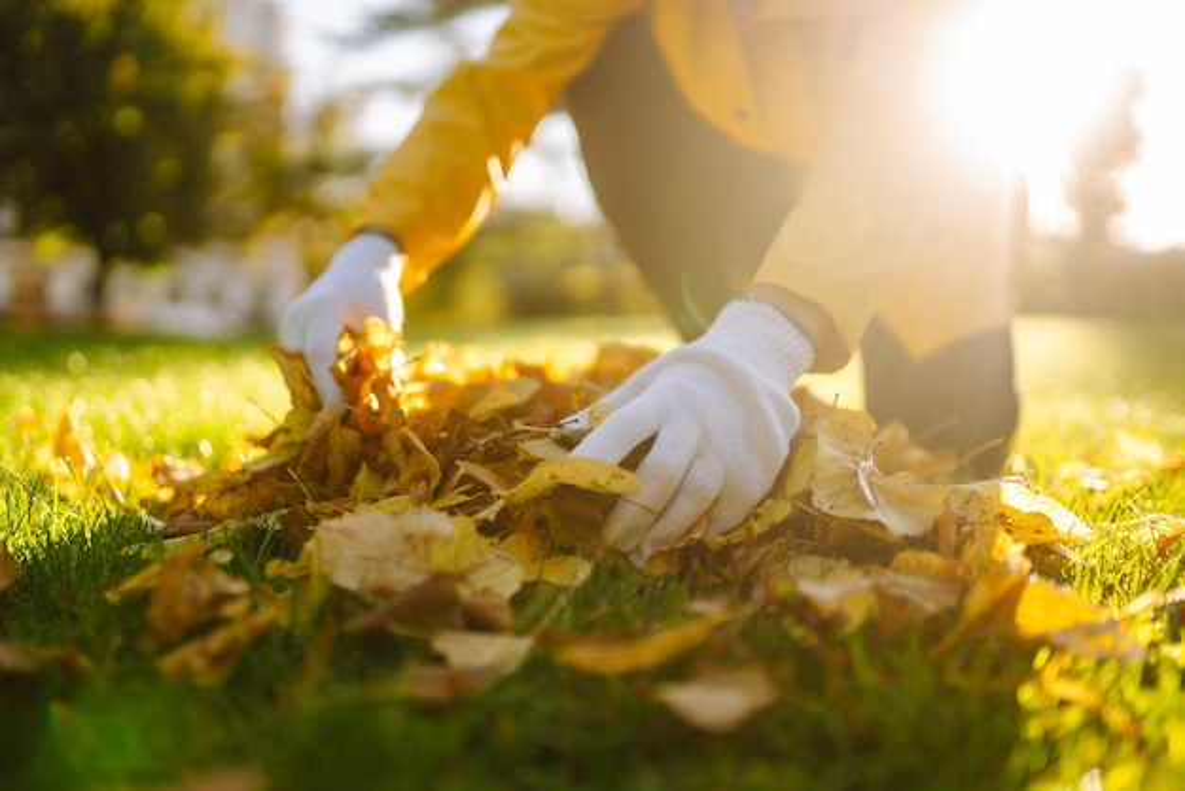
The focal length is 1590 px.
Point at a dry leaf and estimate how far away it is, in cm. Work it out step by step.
Position in the image: (409, 553)
Opposite edges: (311, 545), (517, 564)
Apparent size = sqrt((517 - 311)**2 + (564 - 545)**2) = 207 px
Actual size ~ 12.2 cm
Depth = focal length * actual size / apparent size = 1590 * 12.2 / 207 = 93.7 cm
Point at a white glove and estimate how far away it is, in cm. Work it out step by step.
Position in the image: (703, 428)
Opposite edges: (616, 547), (784, 316)
Apparent size = sqrt((784 - 616)**2 + (547 - 316)**2) = 286 px
Actual size ~ 18.7 cm
Depth = focal length * actual size / apparent size = 1590 * 18.7 / 286 = 104.0 cm
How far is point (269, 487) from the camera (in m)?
1.17
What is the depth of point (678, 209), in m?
1.67
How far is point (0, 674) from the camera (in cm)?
85.7
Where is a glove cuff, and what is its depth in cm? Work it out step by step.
Position in the image: (761, 341)
Opposite edges: (716, 316), (809, 366)
Apparent size = sqrt((809 - 716)**2 + (366 - 316)**2) = 106 px
Actual size ~ 7.4 cm
Depth = focal length * actual size / apparent size = 1590 * 7.4 / 106 = 111.0 cm
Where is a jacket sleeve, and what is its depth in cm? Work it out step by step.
Position in the image: (875, 188)
Opposite edges: (818, 366), (936, 21)
Apparent size = sqrt((936 - 818)**2 + (366 - 21)**2) = 365 px
Actual size ~ 27.8 cm
Depth = focal length * actual size / apparent size = 1590 * 27.8 / 365 = 121.1 cm
